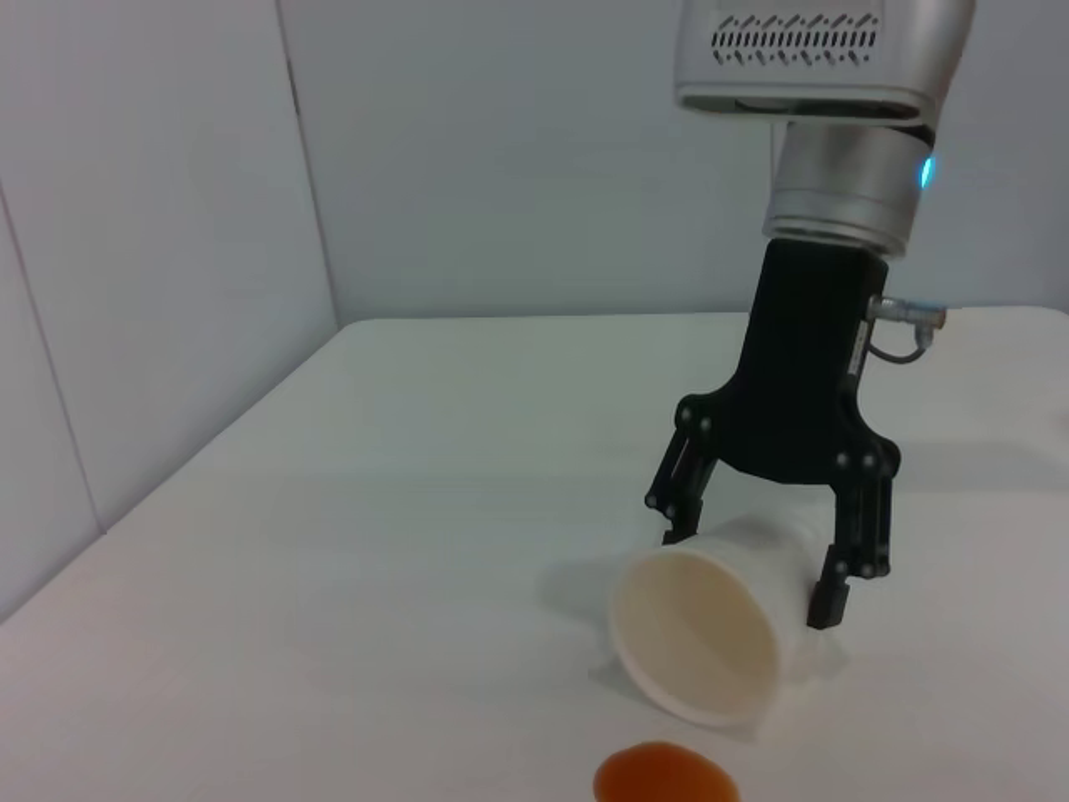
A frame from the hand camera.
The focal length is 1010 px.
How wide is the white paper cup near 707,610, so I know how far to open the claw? 8.2 cm
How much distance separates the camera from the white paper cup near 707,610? 40.8 cm
